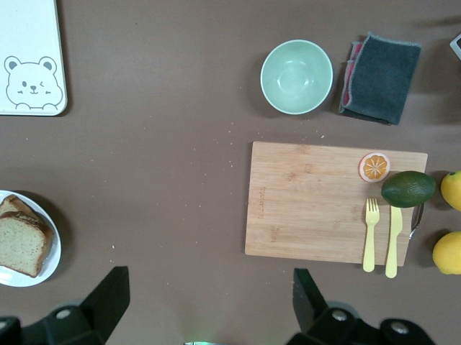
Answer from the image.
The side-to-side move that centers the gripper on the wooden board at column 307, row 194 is 0.162 m right.
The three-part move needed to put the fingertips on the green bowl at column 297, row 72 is 0.129 m right, 0.201 m up and 0.355 m forward.
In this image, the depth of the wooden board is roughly 0.545 m.
